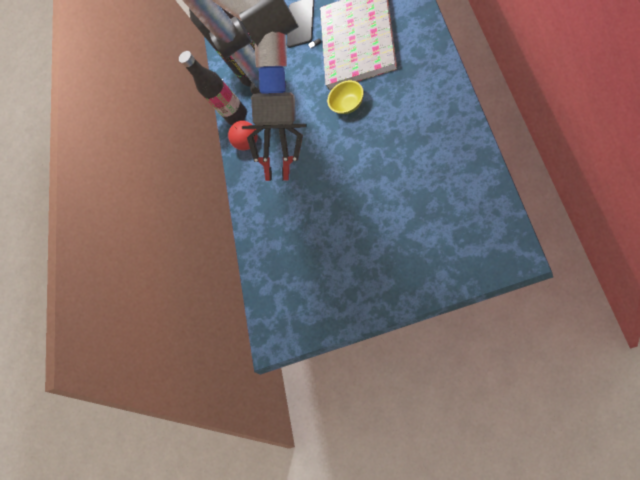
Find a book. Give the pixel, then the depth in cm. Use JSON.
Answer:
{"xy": [357, 40], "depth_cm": 145.4}

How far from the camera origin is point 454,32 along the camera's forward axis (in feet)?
7.597

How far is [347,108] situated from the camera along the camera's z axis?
1409 mm

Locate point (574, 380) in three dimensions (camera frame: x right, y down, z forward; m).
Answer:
(0.701, 0.387, 1.692)

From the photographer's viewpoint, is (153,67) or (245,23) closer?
(245,23)

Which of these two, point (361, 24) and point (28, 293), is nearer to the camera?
point (361, 24)

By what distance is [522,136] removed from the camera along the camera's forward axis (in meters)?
2.040

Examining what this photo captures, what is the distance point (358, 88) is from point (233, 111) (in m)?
0.312

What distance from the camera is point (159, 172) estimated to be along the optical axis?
1737 mm

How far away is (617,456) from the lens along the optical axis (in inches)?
62.37

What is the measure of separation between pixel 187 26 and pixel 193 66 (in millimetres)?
1153

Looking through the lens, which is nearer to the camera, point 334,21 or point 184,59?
point 184,59

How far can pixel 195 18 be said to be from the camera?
4.475 feet

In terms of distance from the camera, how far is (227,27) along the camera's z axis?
1.295m

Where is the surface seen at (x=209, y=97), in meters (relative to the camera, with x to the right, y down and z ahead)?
(-0.257, -0.332, 1.431)

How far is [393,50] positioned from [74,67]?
0.782 metres

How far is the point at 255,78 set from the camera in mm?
1450

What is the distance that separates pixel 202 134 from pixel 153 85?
280mm

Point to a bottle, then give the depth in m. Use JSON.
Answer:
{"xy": [214, 90], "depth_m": 1.416}
